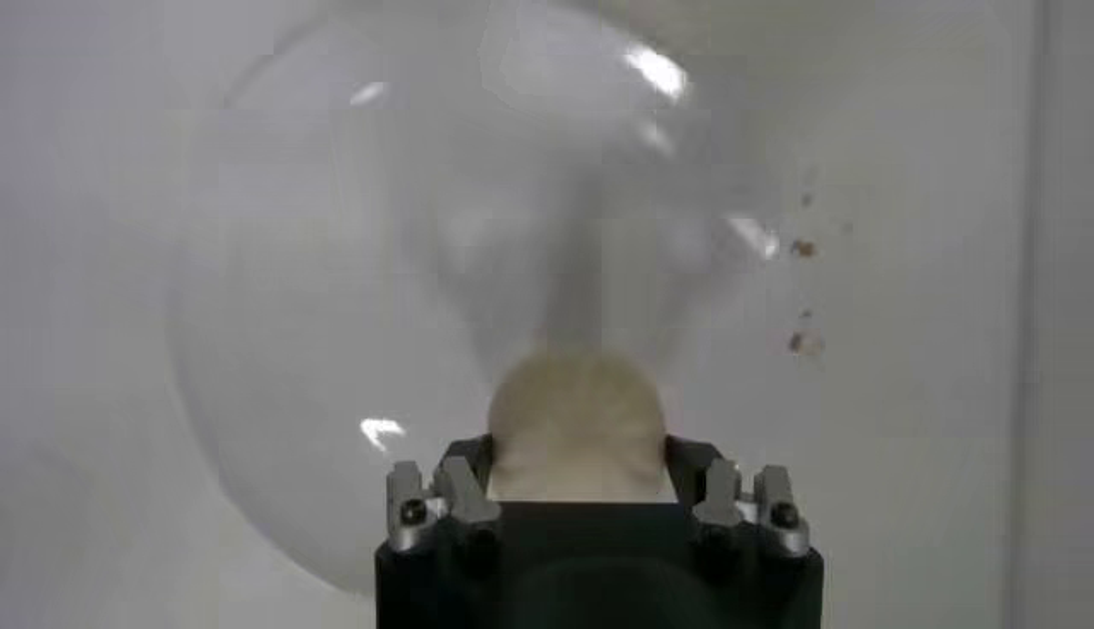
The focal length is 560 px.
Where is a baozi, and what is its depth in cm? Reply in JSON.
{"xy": [576, 424], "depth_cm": 22.3}
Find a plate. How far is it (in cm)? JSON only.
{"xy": [344, 306], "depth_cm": 31.4}
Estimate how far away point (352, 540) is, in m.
0.317
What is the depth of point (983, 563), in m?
0.383
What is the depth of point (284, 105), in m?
0.308
